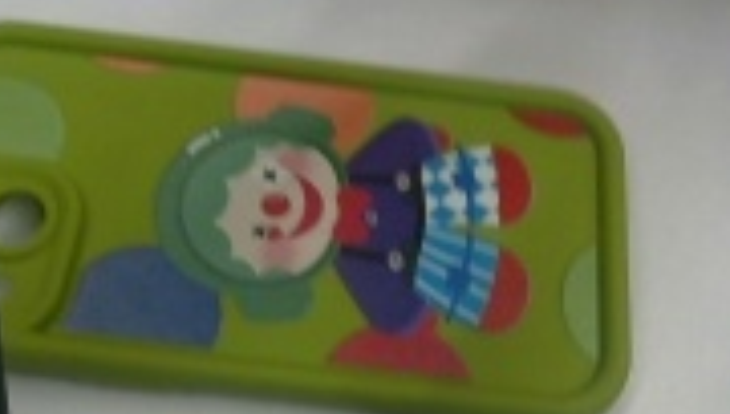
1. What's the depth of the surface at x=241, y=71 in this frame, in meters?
0.195 m.
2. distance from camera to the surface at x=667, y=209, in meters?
0.201 m.
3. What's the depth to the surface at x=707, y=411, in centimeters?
18.1 cm.
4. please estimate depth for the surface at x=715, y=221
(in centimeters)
20.0 cm.
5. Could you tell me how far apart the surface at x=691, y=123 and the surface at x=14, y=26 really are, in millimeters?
158 mm.
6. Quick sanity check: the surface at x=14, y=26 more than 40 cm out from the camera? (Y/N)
N.
